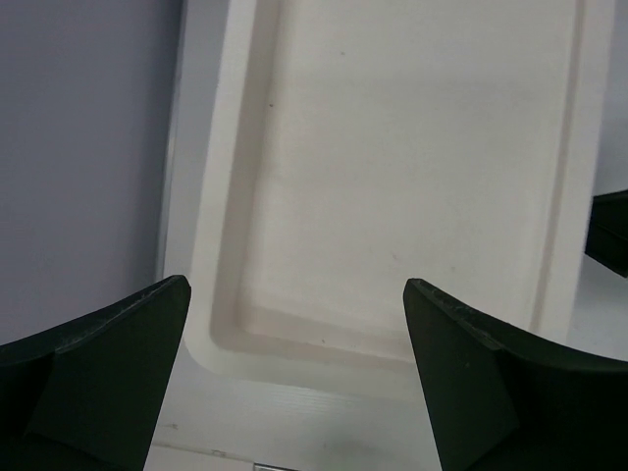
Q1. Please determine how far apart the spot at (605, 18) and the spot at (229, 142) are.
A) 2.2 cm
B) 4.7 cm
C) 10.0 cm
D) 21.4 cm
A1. D)

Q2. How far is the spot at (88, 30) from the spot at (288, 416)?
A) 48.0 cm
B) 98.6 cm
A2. A)

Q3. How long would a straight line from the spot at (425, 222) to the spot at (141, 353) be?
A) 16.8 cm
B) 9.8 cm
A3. A)

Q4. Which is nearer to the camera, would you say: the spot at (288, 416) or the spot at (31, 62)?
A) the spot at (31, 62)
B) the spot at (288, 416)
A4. A)

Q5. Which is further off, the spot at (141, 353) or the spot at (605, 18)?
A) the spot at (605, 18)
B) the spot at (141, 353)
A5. A)

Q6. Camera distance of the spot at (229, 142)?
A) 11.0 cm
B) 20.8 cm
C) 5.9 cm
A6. B)

